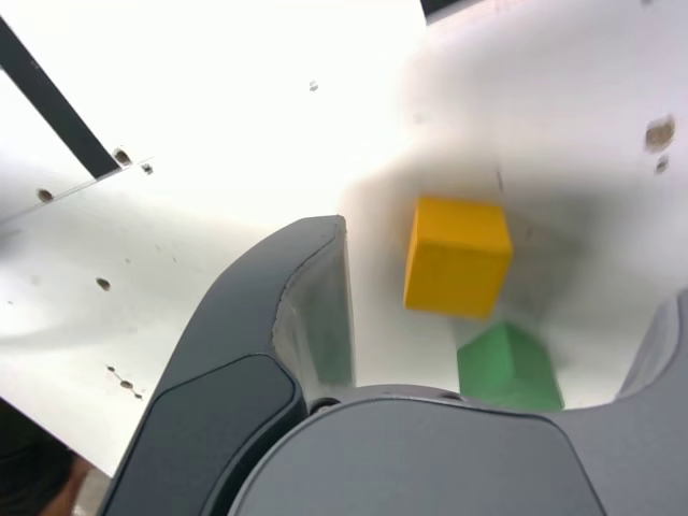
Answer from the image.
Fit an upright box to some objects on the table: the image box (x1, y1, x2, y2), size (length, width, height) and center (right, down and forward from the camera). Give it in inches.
1. yellow cube: [404, 198, 513, 317]; [1.6, 1.5, 1.6]; [2.0, -0.1, 7.9] in

